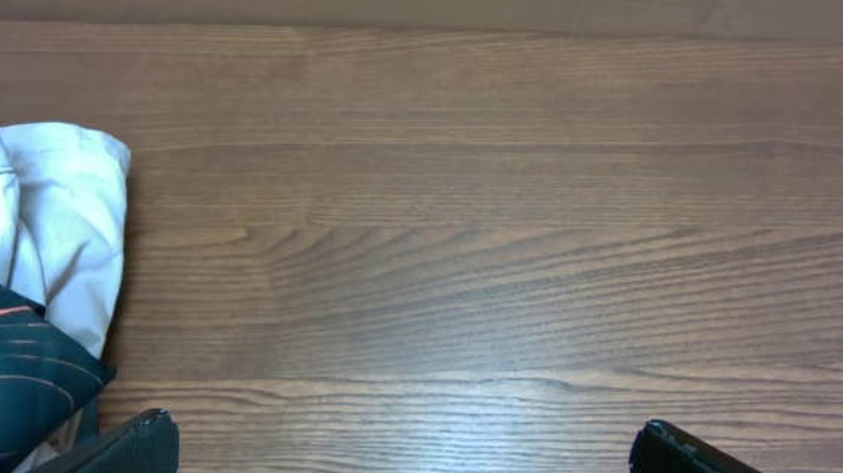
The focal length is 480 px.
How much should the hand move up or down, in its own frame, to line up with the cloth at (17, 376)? Down 68 millimeters.
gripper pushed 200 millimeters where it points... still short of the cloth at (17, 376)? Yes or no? No.
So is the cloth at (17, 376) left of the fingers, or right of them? Left.
